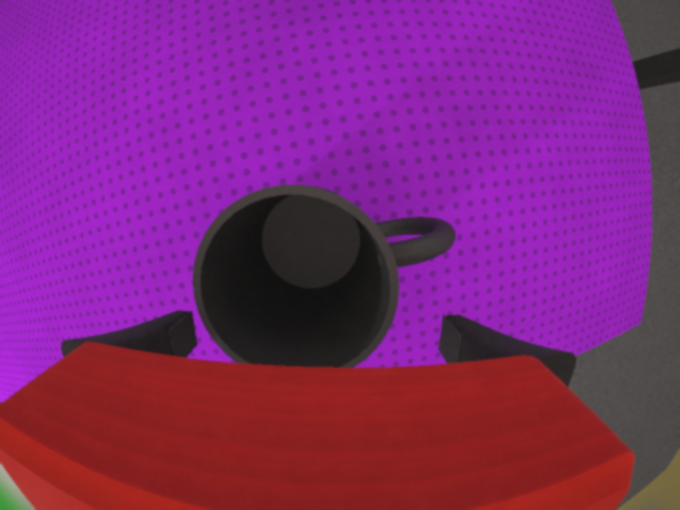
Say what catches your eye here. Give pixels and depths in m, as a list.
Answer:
- mug [304,275]: 0.203 m

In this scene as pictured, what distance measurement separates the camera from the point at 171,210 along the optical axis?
19.4 cm

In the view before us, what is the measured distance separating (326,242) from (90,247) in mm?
195

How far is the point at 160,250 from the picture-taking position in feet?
0.65

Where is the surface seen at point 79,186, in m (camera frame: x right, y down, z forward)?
(-0.213, -0.056, 0.185)

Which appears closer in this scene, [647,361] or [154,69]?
[154,69]

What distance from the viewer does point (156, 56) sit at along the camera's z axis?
16.8 cm

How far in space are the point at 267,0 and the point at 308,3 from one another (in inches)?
1.18

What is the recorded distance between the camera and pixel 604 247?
21.2 centimetres

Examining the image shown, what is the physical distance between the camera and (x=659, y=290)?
1.17m

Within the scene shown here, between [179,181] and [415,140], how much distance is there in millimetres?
162

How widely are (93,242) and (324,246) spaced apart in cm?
19.0

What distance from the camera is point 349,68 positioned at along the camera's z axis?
0.18 m

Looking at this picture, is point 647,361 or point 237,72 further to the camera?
point 647,361

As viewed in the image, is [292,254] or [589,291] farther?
[589,291]

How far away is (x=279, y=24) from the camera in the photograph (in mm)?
169

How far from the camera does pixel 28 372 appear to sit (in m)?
0.22

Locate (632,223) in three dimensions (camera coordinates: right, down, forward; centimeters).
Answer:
(29.1, -3.1, 20.8)
